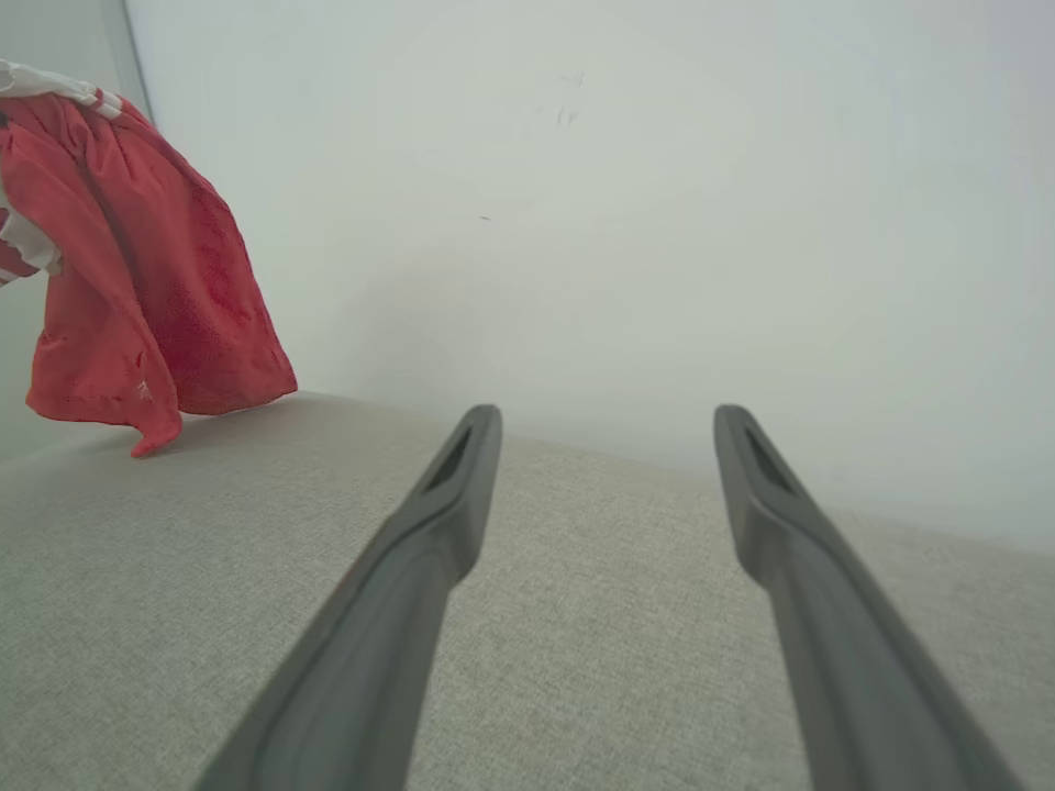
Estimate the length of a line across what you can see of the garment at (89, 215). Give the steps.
Physical size ≈ 25.7 cm
Endpoints: (28, 69), (179, 430)
Size in pixels = √((179 − 28)² + (430 − 69)²) = 391 px
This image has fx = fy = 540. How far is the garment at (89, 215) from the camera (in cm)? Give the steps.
Depth = focal length × physical size ÷ size in pixels = 540 × 25.7 ÷ 391 = 35.5 cm
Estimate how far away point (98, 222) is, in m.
0.345
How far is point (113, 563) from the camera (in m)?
0.286
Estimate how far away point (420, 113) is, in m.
0.567
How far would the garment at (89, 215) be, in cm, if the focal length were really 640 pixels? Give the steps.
Depth = focal length × physical size ÷ size in pixels = 640 × 25.7 ÷ 391 = 42.1 cm
